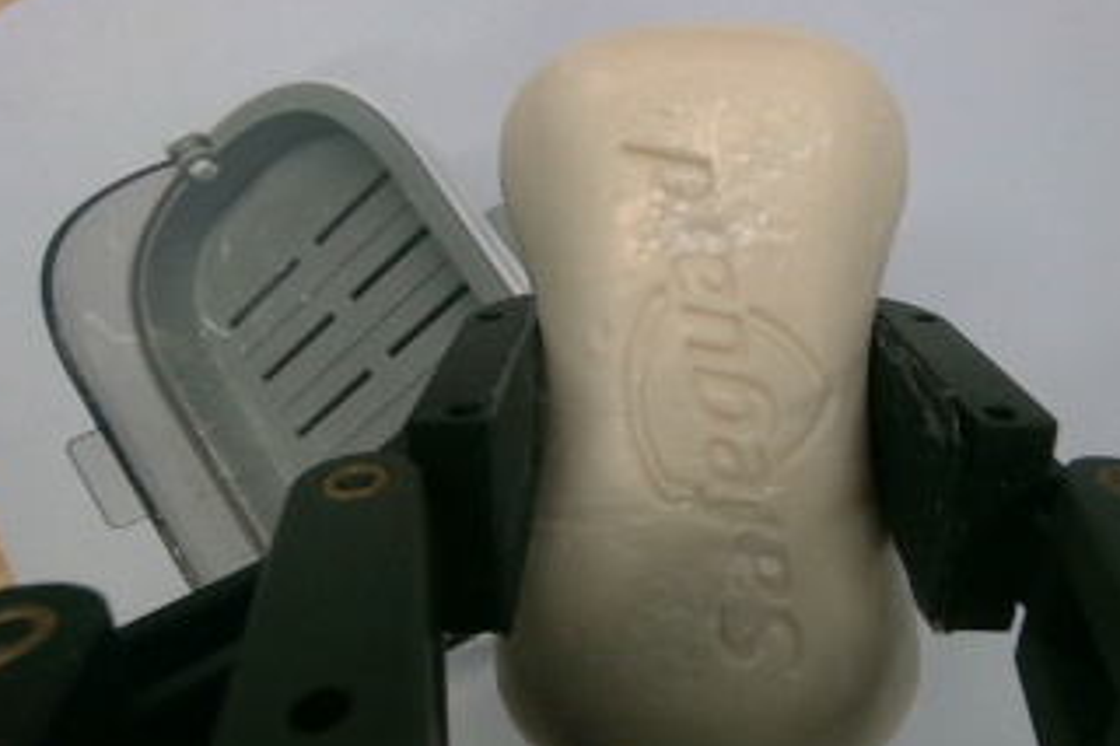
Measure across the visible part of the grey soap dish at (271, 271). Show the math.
Actual size ~ 8.6 cm
Edge pixels: (77, 463), (421, 155)
Apparent size = sqrt((421 - 77)**2 + (463 - 155)**2) = 462 px
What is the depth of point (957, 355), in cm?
8.4
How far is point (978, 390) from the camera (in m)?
0.076
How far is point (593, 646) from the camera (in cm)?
7.9
